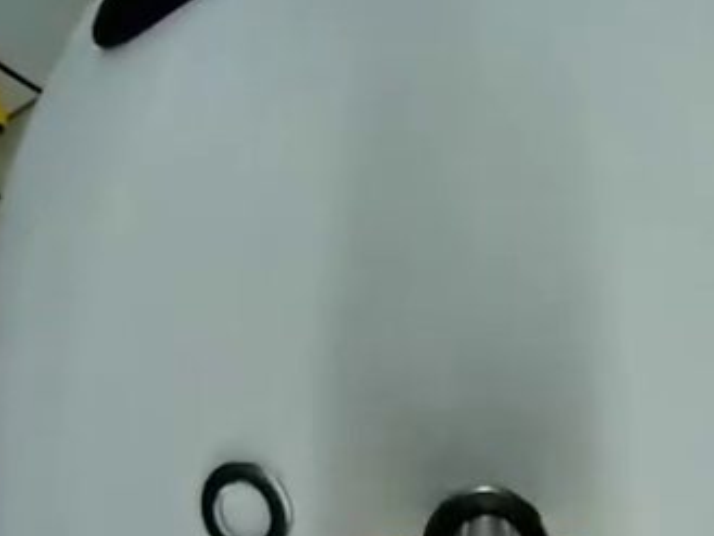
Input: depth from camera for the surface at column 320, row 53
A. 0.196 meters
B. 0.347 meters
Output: A
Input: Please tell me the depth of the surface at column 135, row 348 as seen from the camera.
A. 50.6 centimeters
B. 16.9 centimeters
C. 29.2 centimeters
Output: B
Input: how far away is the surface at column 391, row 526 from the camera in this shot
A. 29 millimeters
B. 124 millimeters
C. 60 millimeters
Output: B
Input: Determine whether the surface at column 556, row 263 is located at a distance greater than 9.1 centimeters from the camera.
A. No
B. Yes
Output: B
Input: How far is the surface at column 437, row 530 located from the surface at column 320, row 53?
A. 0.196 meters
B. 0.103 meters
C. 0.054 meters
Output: A
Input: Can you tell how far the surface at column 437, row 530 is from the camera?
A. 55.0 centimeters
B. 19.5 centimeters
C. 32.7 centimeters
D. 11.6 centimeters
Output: D
